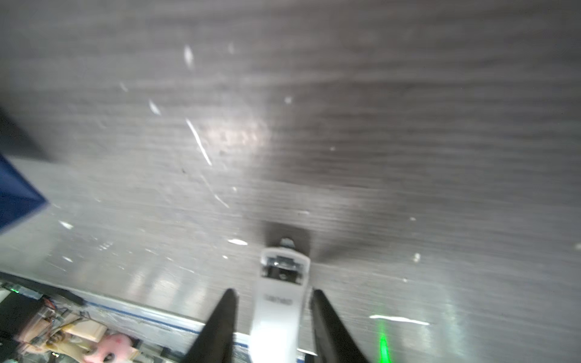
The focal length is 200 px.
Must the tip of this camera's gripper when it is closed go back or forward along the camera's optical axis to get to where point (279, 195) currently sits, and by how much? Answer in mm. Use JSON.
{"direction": "back", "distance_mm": 19}

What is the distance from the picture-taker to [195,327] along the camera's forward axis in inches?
13.00

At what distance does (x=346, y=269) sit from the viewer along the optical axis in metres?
0.102

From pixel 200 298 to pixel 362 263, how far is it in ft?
0.591

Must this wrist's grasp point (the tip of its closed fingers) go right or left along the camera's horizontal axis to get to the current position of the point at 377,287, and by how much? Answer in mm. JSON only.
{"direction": "right", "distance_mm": 50}

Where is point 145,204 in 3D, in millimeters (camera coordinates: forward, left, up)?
(103, 69, -10)

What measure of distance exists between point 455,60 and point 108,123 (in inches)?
3.88

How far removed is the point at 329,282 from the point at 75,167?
0.452 feet

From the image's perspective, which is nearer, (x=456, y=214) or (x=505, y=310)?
(x=456, y=214)

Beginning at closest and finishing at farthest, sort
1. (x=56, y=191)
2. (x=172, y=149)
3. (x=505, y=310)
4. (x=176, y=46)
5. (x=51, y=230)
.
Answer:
(x=176, y=46) → (x=172, y=149) → (x=505, y=310) → (x=56, y=191) → (x=51, y=230)

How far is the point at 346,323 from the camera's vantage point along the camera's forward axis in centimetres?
15.6

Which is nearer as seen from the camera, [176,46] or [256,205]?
[176,46]

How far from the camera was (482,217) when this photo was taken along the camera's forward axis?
6.2 cm

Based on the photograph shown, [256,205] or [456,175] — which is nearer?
[456,175]

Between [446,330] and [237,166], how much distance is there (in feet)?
0.502

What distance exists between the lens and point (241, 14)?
0.137 feet

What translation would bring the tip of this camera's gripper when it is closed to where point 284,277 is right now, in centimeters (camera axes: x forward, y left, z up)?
(0.3, -0.1, 0.8)

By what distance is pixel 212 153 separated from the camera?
2.75 inches

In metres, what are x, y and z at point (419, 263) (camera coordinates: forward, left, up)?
(0.085, -0.058, -0.032)

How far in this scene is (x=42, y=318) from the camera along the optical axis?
1.268 ft

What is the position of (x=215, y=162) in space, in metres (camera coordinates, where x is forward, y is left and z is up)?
(0.073, 0.024, 0.007)

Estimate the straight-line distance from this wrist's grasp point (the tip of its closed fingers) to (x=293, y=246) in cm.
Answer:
2.2

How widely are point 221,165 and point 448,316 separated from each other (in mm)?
139

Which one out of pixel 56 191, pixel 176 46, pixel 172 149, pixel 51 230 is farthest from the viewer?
pixel 51 230

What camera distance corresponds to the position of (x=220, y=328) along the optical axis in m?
0.070

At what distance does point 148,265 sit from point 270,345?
0.134 m

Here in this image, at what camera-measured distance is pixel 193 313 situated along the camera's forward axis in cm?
26.5
